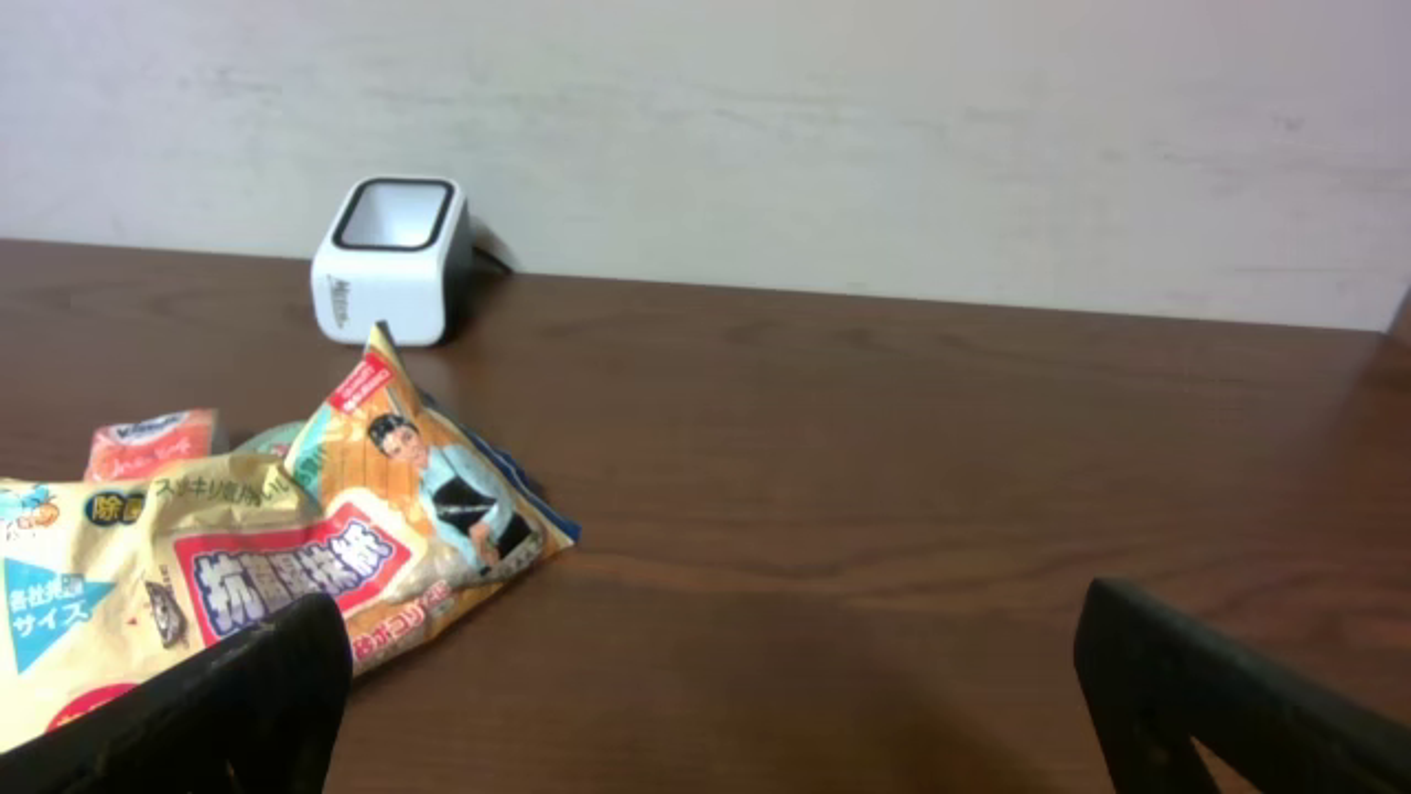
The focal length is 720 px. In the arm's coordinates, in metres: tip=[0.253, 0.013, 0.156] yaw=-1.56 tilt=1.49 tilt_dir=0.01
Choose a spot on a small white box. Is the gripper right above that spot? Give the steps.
Small white box: pixel (393, 250)
Spot straight below the gripper: below the picture
Error right in the picture: about -0.203 m
Error up in the picture: about 0.390 m
Picture right, in the arm's axes = (cos(yaw), sin(yaw)) = (cos(-1.56), sin(-1.56)) = (0.011, -1.000)
Picture up, in the arm's axes = (-sin(yaw), cos(yaw)) = (1.000, 0.011)
Move = error right * picture right + error up * picture up = -0.203 * (0.011, -1.000) + 0.390 * (1.000, 0.011) = (0.388, 0.207) m
Goal = tip + move = (0.253, 0.013) + (0.388, 0.207) = (0.641, 0.220) m
Distance to move = sqrt(0.388^2 + 0.207^2) = 0.440 m
Lined up (within 0.02 m)? 0.440 >= 0.02, so no
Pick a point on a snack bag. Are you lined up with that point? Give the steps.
Snack bag: pixel (179, 437)
Spot straight below the gripper: below the picture
Error right in the picture: about -0.250 m
Error up in the picture: about 0.221 m
Picture right, in the arm's axes = (cos(yaw), sin(yaw)) = (cos(-1.56), sin(-1.56)) = (0.011, -1.000)
Picture up, in the arm's axes = (-sin(yaw), cos(yaw)) = (1.000, 0.011)
Move = error right * picture right + error up * picture up = -0.250 * (0.011, -1.000) + 0.221 * (1.000, 0.011) = (0.218, 0.252) m
Goal = tip + move = (0.253, 0.013) + (0.218, 0.252) = (0.471, 0.265) m
Distance to move = sqrt(0.218^2 + 0.252^2) = 0.333 m
Lined up (within 0.02 m)? 0.333 >= 0.02, so no
